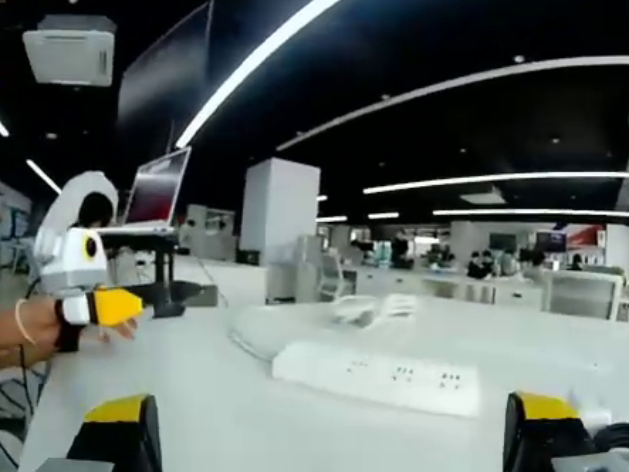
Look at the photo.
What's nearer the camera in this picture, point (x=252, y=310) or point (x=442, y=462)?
point (x=442, y=462)
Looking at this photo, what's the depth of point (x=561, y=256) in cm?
roughly 359.1 centimeters
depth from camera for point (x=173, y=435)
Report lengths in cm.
roughly 16.3 centimeters
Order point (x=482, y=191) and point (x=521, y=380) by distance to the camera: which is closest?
point (x=521, y=380)
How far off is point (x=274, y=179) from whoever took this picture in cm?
roughly 503.6 centimeters
